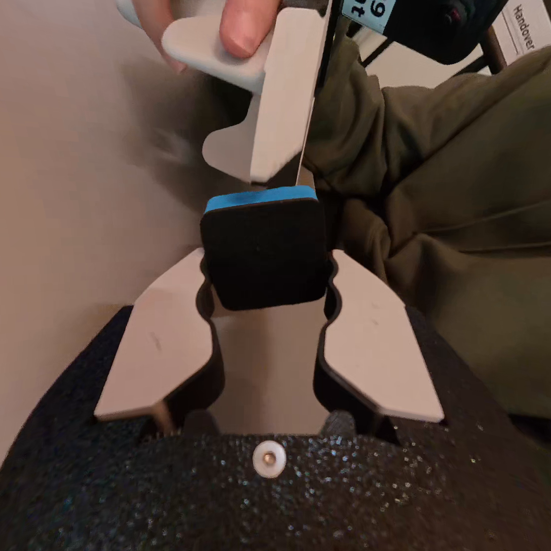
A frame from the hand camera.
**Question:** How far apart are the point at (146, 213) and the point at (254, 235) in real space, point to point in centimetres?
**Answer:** 10.3cm

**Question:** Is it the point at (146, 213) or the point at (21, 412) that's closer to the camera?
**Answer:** The point at (21, 412)

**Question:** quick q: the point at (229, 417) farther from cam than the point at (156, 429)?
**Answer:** Yes

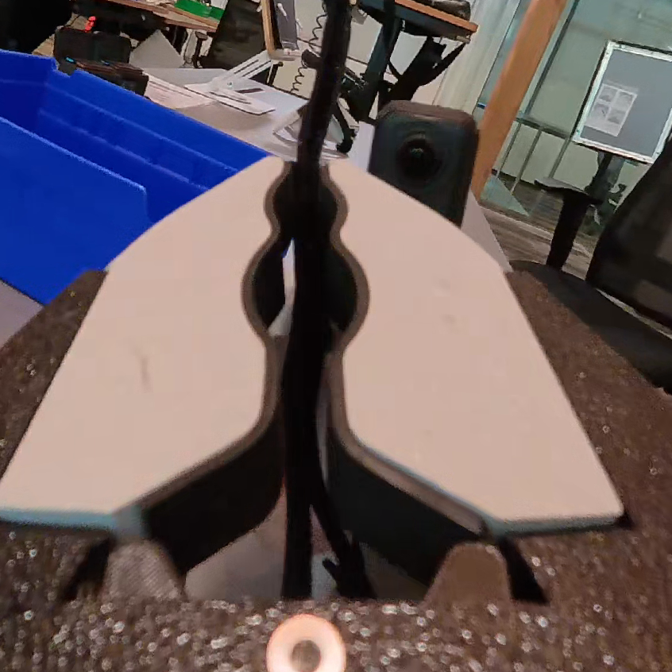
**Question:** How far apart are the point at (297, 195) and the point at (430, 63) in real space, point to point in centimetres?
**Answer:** 332.0cm

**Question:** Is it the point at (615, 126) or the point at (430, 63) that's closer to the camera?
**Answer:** The point at (615, 126)

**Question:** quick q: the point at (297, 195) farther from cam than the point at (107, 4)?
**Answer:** No

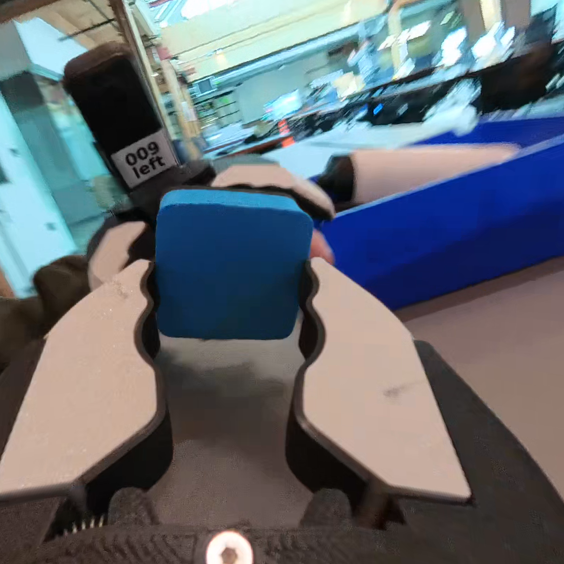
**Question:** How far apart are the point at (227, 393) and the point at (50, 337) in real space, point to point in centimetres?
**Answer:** 23.1cm

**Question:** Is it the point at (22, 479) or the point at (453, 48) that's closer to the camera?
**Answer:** The point at (22, 479)

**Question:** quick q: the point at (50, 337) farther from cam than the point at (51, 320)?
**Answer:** No

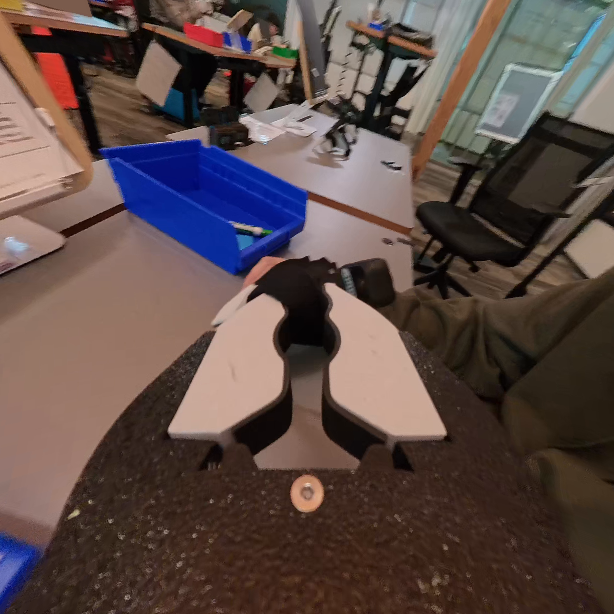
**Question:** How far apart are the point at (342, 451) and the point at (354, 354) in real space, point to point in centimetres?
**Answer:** 26.2cm

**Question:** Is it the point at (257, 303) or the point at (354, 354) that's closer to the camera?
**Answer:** The point at (354, 354)

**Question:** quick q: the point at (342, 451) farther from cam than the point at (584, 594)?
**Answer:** Yes

